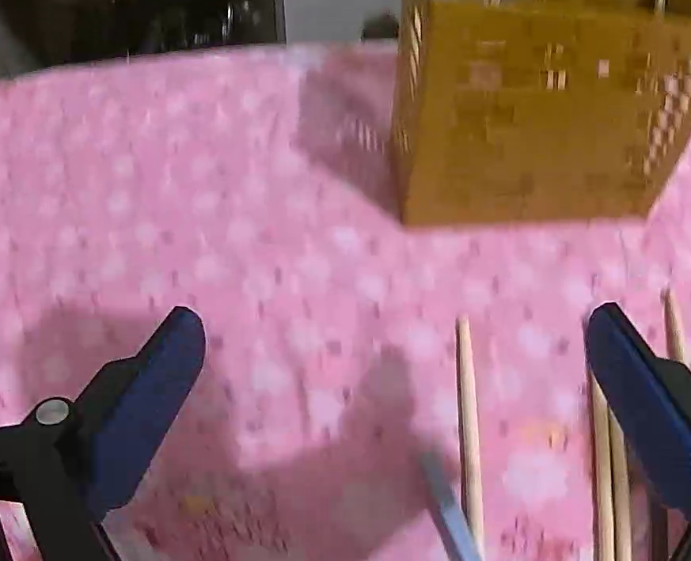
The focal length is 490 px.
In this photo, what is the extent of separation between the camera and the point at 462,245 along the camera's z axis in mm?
243

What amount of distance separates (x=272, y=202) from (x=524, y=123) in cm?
13.6

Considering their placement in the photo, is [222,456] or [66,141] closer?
[222,456]

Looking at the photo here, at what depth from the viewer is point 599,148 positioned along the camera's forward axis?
20.4cm

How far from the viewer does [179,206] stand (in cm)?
25.7

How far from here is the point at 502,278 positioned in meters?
0.23

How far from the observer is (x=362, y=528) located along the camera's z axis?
0.563ft

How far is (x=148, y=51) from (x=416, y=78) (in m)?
1.14

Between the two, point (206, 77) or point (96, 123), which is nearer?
point (96, 123)

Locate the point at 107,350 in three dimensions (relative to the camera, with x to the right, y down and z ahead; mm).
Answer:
(-111, 37, 210)

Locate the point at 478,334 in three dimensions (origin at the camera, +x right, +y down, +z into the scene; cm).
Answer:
(5.9, 2.6, 21.6)

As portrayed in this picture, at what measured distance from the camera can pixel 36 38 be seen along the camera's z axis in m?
0.87

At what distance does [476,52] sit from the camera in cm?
16.2

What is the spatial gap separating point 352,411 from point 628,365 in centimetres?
12.7

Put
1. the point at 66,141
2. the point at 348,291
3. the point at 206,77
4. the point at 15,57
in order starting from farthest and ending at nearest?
the point at 15,57 → the point at 206,77 → the point at 66,141 → the point at 348,291

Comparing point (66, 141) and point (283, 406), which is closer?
point (283, 406)

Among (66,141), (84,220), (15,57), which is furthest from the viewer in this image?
(15,57)

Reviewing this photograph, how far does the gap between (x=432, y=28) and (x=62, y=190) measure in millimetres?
237

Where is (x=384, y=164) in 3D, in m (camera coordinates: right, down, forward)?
(0.022, -0.066, 0.274)

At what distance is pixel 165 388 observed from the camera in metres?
0.10

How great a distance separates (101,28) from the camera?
0.99m

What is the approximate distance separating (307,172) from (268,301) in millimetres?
84

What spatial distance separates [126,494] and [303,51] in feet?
1.10
